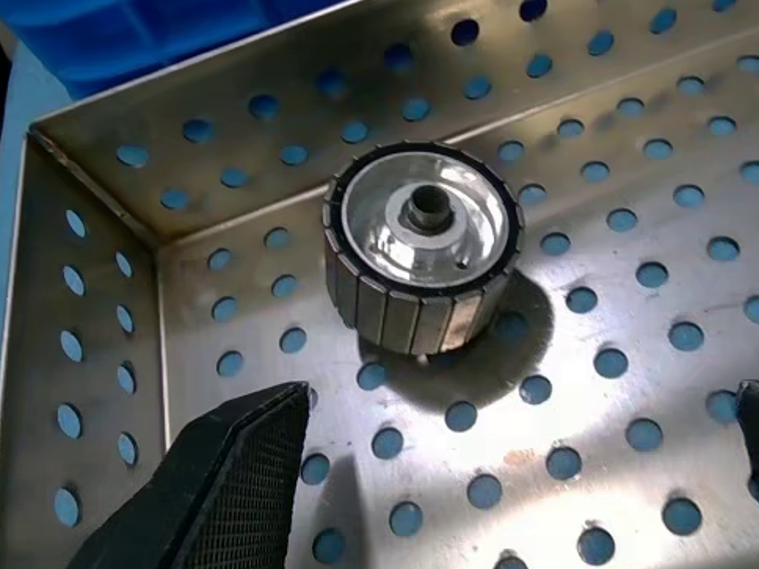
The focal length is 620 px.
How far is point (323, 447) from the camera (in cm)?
11.6
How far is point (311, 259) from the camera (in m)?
0.14
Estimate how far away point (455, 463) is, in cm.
11.0
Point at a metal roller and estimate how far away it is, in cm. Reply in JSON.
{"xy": [422, 226], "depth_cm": 10.6}
